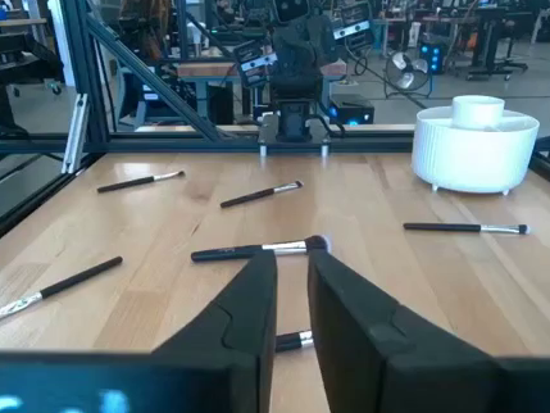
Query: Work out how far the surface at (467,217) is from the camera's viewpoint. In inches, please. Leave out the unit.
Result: 19.2
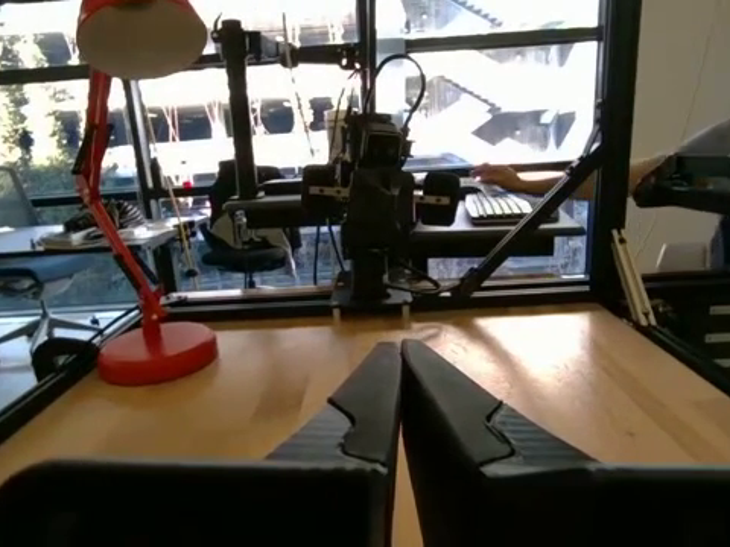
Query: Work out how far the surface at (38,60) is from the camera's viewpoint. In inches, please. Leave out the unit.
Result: 113.3
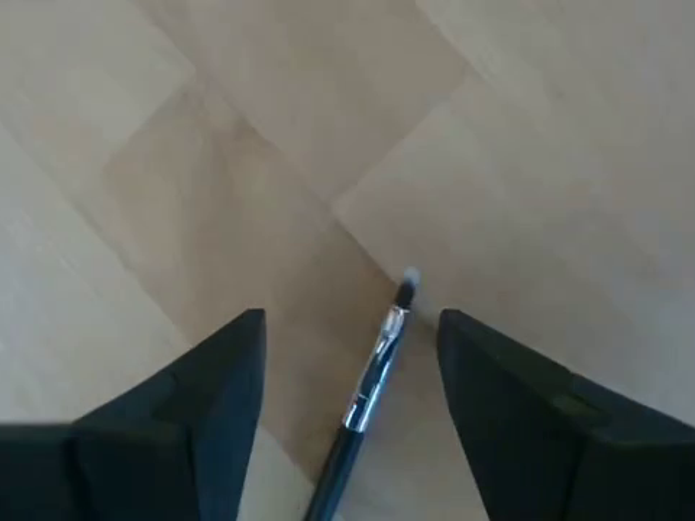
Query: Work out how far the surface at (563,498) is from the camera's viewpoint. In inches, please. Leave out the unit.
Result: 2.6
